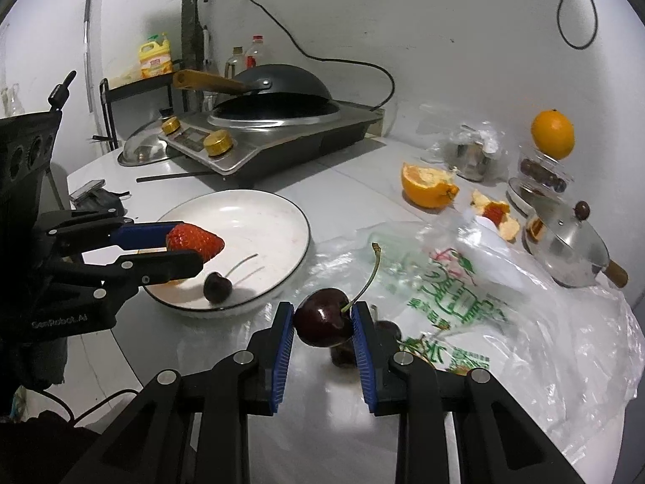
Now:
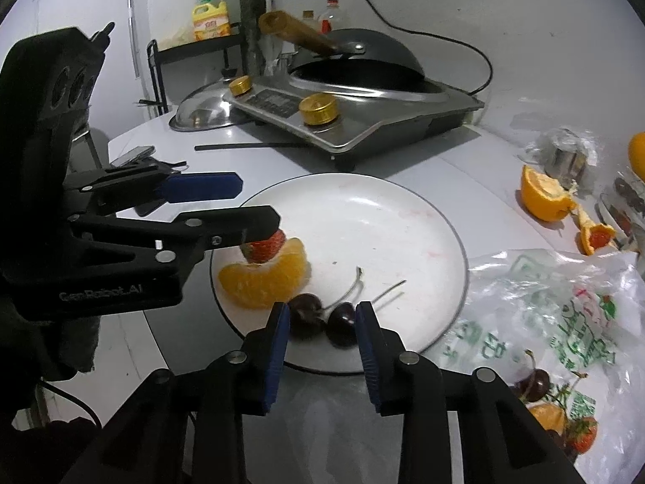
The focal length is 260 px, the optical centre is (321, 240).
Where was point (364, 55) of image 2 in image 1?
[270, 89]
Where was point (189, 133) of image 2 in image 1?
[133, 168]
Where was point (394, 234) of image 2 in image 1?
[268, 230]
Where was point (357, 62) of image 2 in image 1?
[265, 96]
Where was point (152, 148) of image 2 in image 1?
[103, 181]
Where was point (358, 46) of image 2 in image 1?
[265, 82]
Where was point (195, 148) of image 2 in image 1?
[137, 180]
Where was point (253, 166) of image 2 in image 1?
[178, 191]
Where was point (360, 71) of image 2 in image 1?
[268, 103]
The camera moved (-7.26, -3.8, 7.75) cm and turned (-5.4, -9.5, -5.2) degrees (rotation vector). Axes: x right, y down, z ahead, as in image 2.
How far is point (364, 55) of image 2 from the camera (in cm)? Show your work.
In image 1: (270, 89)
Lens distortion: too large to triangulate
Depth ≈ 35.9 cm
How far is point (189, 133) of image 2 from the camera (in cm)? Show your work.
In image 1: (133, 168)
Lens distortion: too large to triangulate
Depth ≈ 44.4 cm
